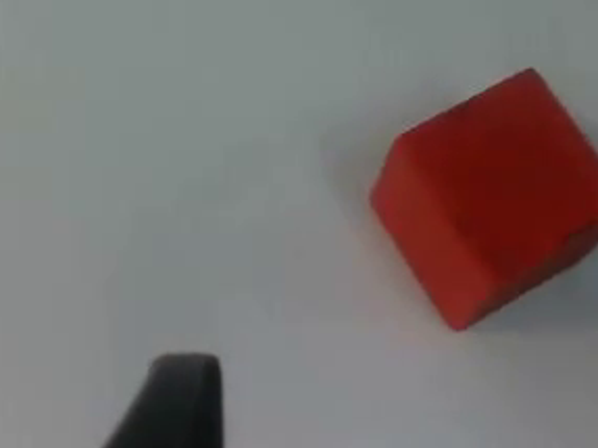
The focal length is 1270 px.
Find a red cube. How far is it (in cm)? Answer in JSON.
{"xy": [494, 192], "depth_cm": 34.8}
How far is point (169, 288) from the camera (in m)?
0.38
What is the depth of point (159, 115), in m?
0.41
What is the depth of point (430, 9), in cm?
43.2
